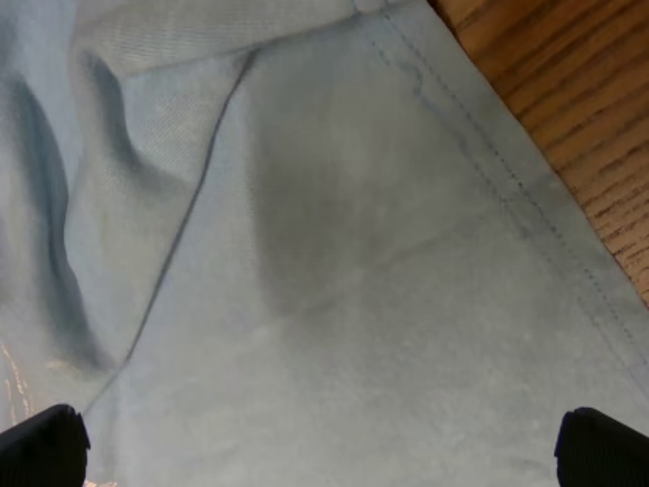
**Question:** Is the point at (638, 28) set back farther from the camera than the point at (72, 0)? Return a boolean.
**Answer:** false

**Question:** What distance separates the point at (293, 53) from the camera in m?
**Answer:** around 0.138 meters

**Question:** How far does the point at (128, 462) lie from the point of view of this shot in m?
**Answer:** around 0.251 meters

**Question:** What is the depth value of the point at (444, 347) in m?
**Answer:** around 0.175 meters

